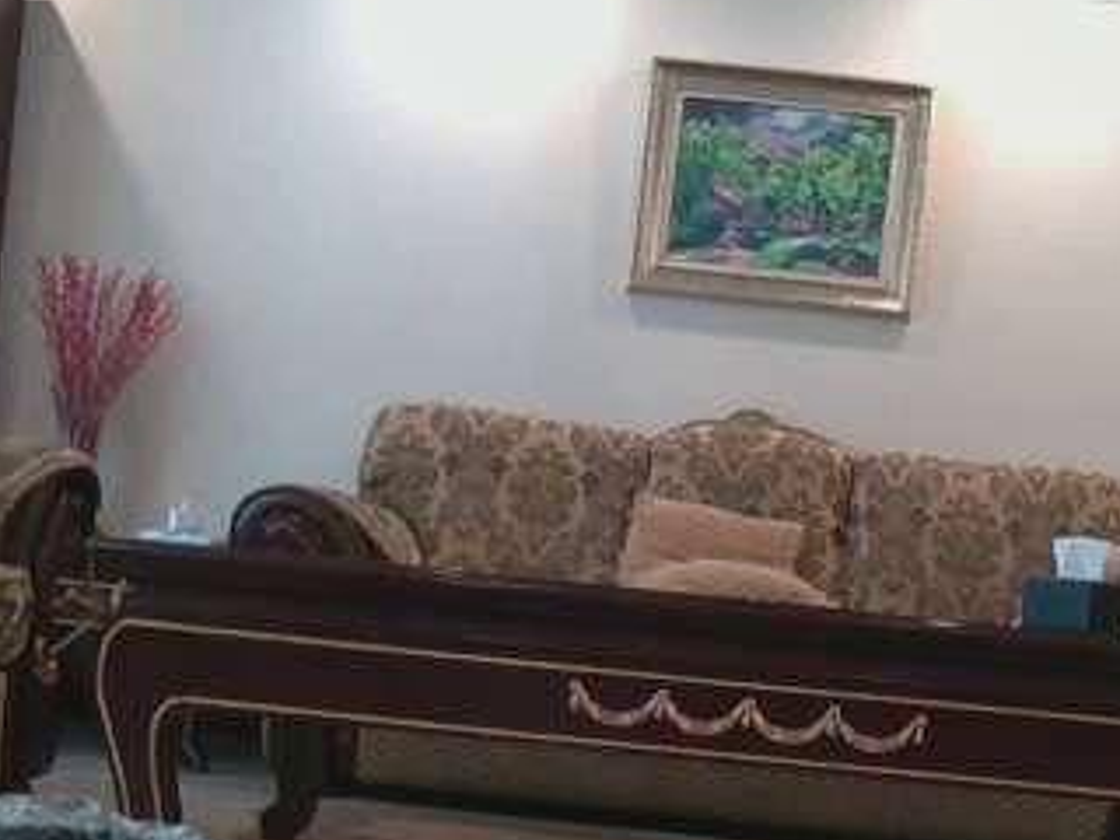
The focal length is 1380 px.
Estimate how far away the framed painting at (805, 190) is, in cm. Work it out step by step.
Physical size: about 76.7 cm
Edge pixels: (646, 173), (917, 202)
Apparent size = sqrt((917 - 646)^2 + (202 - 173)^2) = 273 px
Depth = focal length * physical size / apparent size = 1380 * 76.7 / 273 = 387.7 cm
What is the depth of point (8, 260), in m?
3.907
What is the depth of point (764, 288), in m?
3.861
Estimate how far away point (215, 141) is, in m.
3.892
